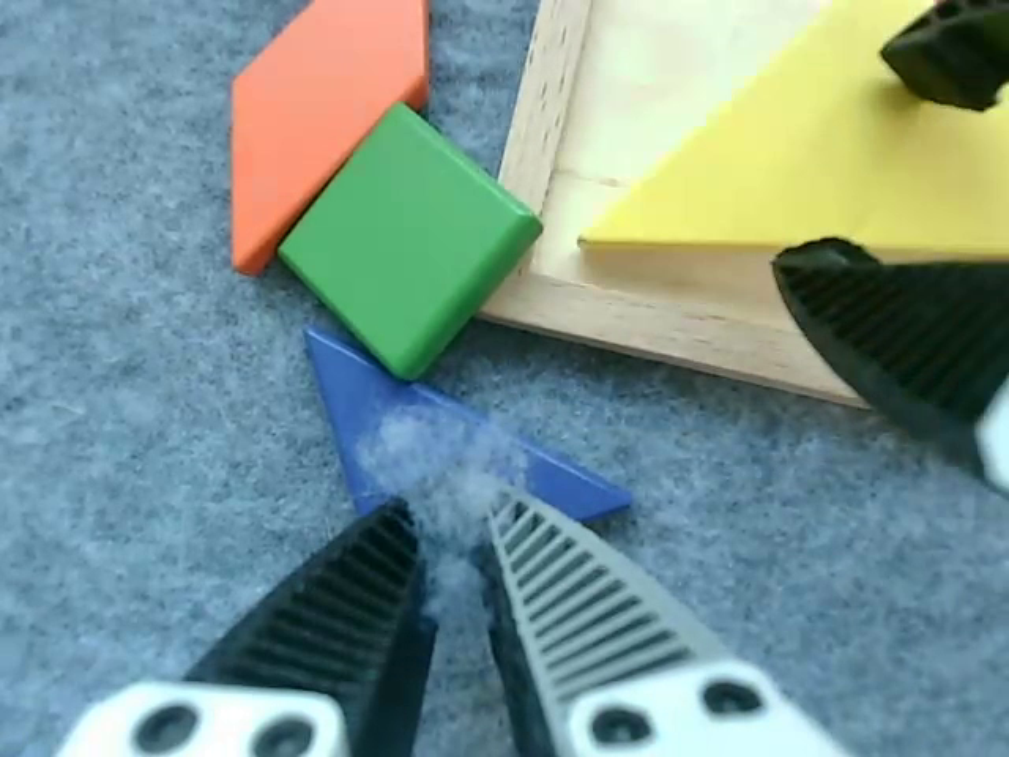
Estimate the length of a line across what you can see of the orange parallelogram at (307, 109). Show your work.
Actual size ~ 2.5 cm
Endpoints: (255, 58), (351, 153)
Apparent size = sqrt((351 - 255)**2 + (153 - 58)**2) = 135 px
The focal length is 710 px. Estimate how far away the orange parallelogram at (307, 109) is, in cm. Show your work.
Depth = focal length * actual size / apparent size = 710 * 2.5 / 135 = 13.1 cm
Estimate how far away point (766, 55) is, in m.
0.13
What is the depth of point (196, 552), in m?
0.13
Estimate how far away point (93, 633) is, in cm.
13.0
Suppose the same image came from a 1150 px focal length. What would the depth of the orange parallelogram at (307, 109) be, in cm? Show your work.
Depth = focal length * actual size / apparent size = 1150 * 2.5 / 135 = 21.3 cm
